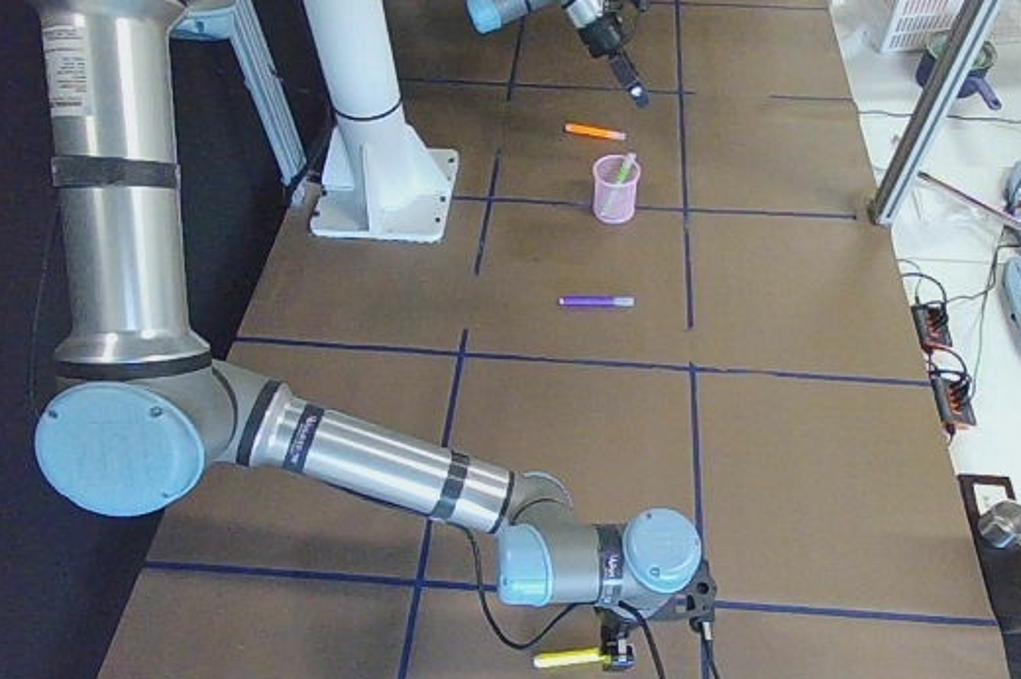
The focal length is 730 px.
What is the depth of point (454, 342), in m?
1.268
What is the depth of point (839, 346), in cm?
126.6
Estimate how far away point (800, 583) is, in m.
1.025
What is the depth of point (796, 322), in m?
1.298
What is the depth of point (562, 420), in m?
1.177
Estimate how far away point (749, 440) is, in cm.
115.5
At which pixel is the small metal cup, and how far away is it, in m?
(1006, 522), 1.091 m
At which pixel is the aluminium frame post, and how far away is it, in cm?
(972, 22), 110.0 cm
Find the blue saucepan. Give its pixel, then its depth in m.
(976, 87), 1.765 m
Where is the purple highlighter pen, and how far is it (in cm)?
(564, 301), 132.0 cm
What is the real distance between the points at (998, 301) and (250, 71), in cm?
148.1
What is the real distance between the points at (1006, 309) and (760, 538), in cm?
80.2
